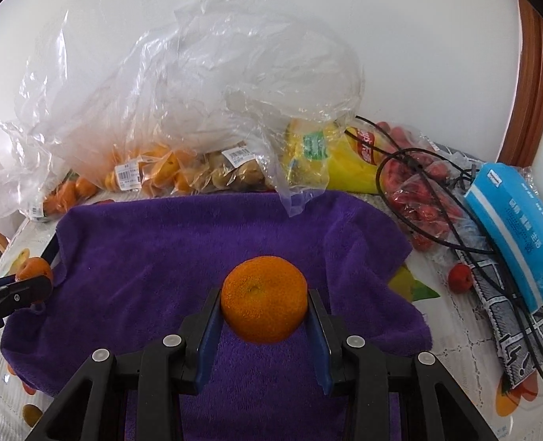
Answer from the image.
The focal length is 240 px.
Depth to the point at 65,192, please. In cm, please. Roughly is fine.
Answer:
It's roughly 28 centimetres from the lens.
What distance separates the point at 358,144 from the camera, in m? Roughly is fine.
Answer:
About 0.27 metres from the camera.
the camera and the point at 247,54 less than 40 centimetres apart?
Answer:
yes
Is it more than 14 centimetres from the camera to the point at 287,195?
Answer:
yes
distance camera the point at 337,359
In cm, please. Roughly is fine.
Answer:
The camera is 7 centimetres from the point at 337,359.
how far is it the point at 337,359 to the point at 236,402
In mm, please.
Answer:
Best guess: 101 millimetres.
